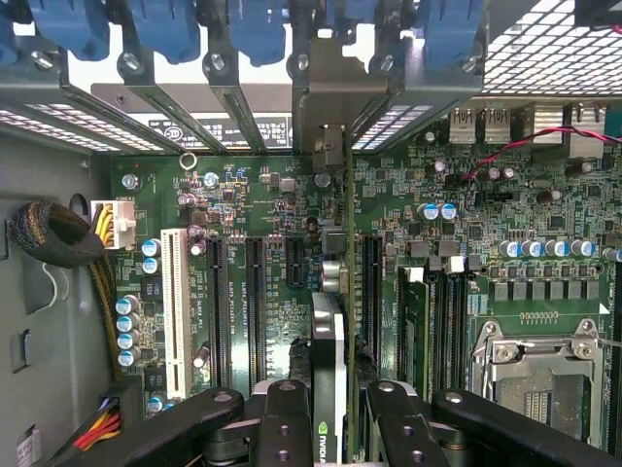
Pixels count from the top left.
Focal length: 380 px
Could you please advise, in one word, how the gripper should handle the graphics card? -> Gently
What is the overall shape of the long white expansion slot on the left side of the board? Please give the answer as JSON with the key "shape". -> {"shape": "rectangular"}
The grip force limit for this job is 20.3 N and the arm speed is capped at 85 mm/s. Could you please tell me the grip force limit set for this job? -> 20.3 N
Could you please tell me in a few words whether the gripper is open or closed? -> Closed around a card
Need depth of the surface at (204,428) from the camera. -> 3.6 inches.
